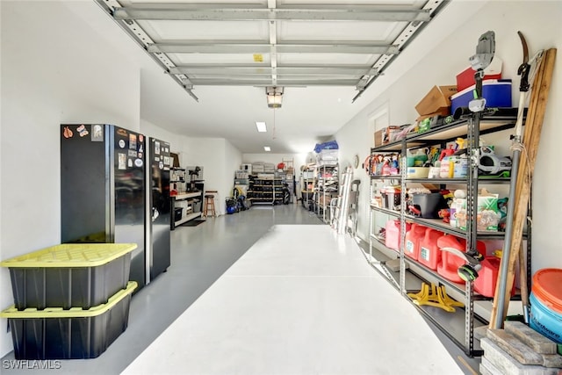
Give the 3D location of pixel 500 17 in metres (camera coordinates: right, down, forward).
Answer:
(1.74, -1.36, 1.73)

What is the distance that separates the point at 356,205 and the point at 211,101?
12.2 ft

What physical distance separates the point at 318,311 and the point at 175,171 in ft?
19.8

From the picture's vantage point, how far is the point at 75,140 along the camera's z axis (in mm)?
1864

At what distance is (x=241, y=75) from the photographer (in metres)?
2.89

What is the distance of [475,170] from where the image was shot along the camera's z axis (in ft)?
4.86

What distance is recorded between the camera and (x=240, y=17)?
6.06 feet

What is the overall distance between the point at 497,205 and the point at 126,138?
3.11m

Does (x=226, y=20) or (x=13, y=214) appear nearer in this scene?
(x=13, y=214)

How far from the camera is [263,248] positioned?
12.6ft

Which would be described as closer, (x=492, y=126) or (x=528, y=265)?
(x=528, y=265)

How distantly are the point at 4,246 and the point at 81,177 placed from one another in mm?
661

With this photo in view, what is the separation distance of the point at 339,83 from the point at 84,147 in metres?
3.04

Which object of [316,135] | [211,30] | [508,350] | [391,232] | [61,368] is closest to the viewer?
[508,350]

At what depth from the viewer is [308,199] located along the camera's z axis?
357 inches

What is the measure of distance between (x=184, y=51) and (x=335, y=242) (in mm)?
3746

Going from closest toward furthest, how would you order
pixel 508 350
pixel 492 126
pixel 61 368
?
pixel 508 350 < pixel 61 368 < pixel 492 126

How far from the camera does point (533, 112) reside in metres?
1.36

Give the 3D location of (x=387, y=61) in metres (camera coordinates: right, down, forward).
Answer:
(1.26, -1.49, 2.57)

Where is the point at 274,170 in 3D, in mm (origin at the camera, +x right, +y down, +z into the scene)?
(-330, -837, 10875)

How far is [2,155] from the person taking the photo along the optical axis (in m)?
1.43

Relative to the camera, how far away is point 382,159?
2.93 meters

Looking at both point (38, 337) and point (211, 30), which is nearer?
point (38, 337)
